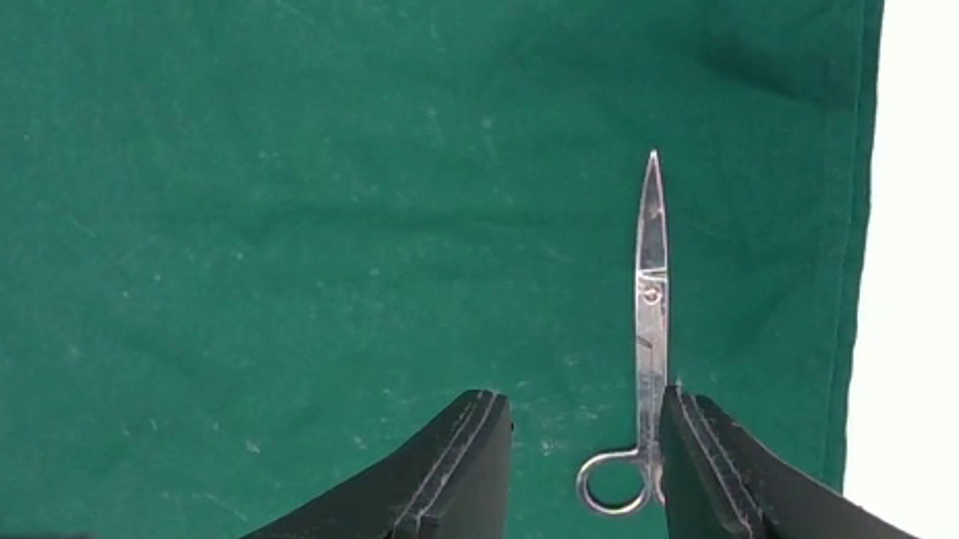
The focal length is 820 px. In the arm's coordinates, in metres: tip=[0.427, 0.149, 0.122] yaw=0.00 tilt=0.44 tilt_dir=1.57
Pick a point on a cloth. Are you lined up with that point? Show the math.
Cloth: pixel (307, 86)
Going straight down, the gripper lands at: (576, 208)
Gap right in the image: about -0.077 m
Gap up in the image: about 0.037 m
Image right, in the arm's axes = (cos(yaw), sin(yaw)) = (cos(0.00), sin(0.00)) = (1.000, 0.000)
Image up, in the arm's axes = (-sin(yaw), cos(yaw)) = (0.000, 1.000)
Move = gap right * image right + gap up * image up = -0.077 * (1.000, 0.000) + 0.037 * (0.000, 1.000) = (-0.077, 0.037) m
Goal = tip + move = (0.427, 0.149) + (-0.077, 0.037) = (0.350, 0.186) m
Distance to move = sqrt((-0.077)^2 + 0.037^2) = 0.085 m
Lined up (within 0.02 m)? 0.085 >= 0.02, so no
